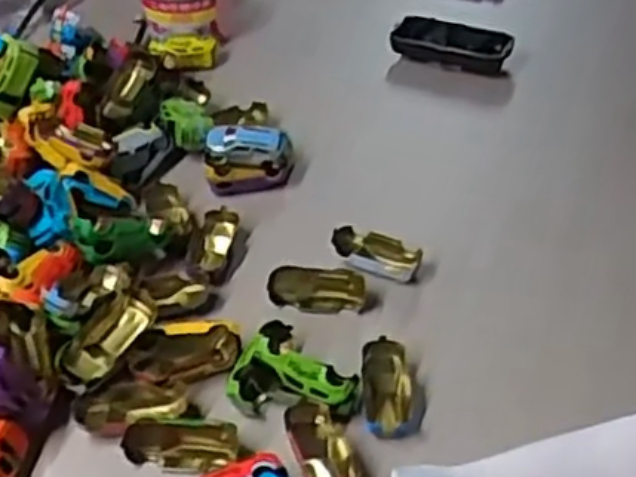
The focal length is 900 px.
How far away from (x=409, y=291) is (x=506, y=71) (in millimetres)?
270

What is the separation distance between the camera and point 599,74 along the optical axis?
0.773 m

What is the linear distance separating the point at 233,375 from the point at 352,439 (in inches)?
3.18

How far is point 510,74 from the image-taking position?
30.79 inches

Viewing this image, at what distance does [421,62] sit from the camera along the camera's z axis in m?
0.789

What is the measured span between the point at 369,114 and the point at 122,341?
306 mm

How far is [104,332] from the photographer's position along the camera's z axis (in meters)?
0.561

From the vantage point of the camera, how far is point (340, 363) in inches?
22.83

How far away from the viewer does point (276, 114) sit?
763 millimetres

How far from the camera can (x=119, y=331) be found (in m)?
0.567

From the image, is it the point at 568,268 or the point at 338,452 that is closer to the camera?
the point at 338,452

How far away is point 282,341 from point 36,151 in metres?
0.256

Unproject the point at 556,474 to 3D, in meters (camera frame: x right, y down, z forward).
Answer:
(0.105, 0.104, 0.396)

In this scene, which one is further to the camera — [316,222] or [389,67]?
[389,67]

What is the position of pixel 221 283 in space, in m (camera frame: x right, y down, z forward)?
(-0.067, 0.031, 0.628)

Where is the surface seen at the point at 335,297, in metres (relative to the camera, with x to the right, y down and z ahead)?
(0.012, 0.039, 0.605)

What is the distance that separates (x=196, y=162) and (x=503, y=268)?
25.8 cm

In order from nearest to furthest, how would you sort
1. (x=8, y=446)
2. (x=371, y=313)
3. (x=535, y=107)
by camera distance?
(x=8, y=446) → (x=371, y=313) → (x=535, y=107)

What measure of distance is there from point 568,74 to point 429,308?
298 millimetres

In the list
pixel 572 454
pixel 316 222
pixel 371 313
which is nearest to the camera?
pixel 572 454

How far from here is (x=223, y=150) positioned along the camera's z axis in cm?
69.7

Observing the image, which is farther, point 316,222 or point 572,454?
point 316,222

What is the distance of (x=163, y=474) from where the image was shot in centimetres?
51.1
